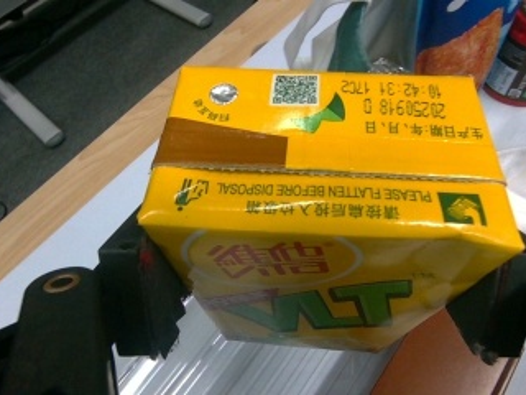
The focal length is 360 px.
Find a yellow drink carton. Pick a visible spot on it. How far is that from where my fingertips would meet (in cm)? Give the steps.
Where the fingertips would meet: pixel (303, 221), depth ≈ 11.4 cm
Yellow drink carton: pixel (327, 216), depth ≈ 6.7 cm
Ahead = object depth - fingertip depth = 6.7 - 11.4 = -4.7 cm
Right of the fingertips ≈ 0.1 cm
Down from the fingertips ≈ -0.4 cm
Distance = √(ahead² + right² + down²) = √((-4.7)² + 0.1² + (-0.4)²) = 4.7 cm
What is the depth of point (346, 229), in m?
0.066
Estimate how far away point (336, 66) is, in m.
0.206
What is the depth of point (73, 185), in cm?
36.7
